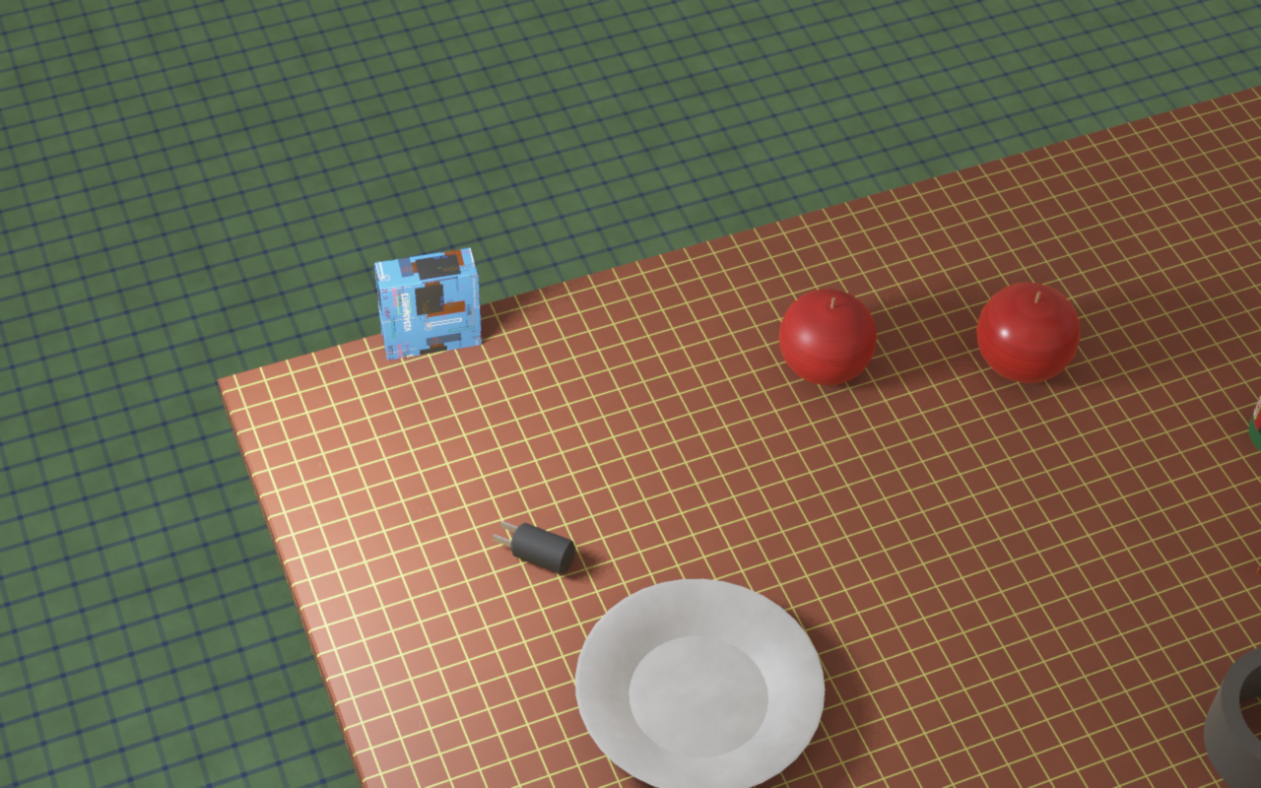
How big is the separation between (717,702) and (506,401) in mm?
303

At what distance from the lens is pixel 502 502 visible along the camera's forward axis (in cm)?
153.6

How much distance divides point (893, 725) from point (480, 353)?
17.18 inches

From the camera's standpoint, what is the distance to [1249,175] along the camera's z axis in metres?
1.77

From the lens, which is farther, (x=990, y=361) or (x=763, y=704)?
(x=990, y=361)

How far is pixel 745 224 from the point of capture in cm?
290.8

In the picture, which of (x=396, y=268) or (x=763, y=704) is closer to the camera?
(x=763, y=704)

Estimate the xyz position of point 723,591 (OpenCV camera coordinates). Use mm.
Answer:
(65, 138, 1470)

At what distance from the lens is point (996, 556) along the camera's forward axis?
1518 mm

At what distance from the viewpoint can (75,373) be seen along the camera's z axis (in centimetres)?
271.1

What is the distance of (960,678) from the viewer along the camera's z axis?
1.45 meters

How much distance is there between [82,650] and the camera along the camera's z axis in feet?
8.05

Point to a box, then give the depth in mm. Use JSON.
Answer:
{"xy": [429, 303], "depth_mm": 1577}

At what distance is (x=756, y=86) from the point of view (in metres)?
3.08

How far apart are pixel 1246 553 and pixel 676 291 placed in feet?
1.56

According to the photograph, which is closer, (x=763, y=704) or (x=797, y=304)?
(x=763, y=704)

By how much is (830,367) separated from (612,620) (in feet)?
0.87

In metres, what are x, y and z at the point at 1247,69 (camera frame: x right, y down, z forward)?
(0.918, -0.483, 3.132)
